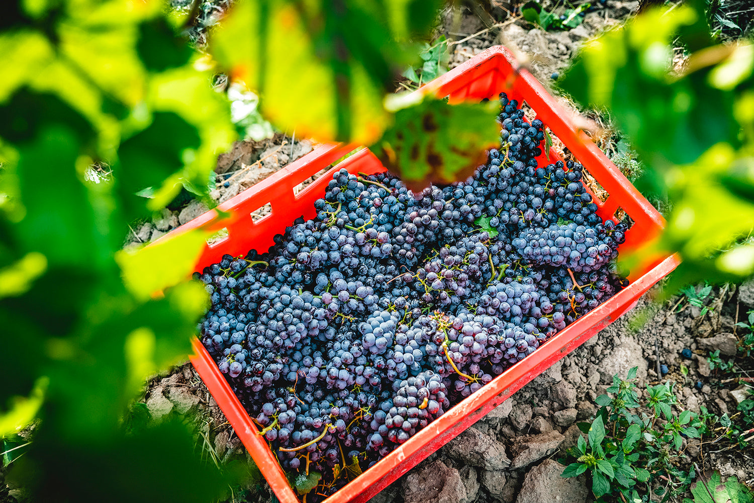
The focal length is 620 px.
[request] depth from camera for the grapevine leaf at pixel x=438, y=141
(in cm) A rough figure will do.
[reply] 57
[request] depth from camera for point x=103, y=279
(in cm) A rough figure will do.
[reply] 50
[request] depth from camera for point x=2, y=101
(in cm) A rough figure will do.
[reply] 53
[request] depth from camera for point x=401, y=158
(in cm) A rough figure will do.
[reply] 58
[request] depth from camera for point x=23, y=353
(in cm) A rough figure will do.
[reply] 49
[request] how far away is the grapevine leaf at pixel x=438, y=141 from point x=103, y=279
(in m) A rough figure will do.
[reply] 0.31
